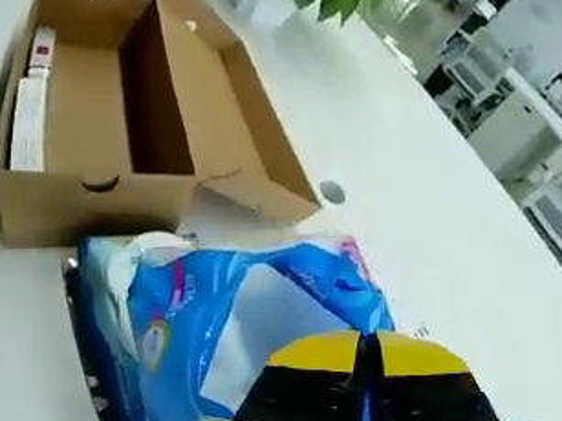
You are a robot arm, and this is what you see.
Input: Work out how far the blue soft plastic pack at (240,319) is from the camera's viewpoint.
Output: 12.8 cm
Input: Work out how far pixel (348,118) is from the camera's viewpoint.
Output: 66.4 cm
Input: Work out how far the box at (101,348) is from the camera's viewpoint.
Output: 23.3 cm
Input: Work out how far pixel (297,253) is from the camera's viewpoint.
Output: 15.1 cm
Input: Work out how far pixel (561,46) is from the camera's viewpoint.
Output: 388.4 cm
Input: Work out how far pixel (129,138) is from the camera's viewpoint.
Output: 38.6 cm
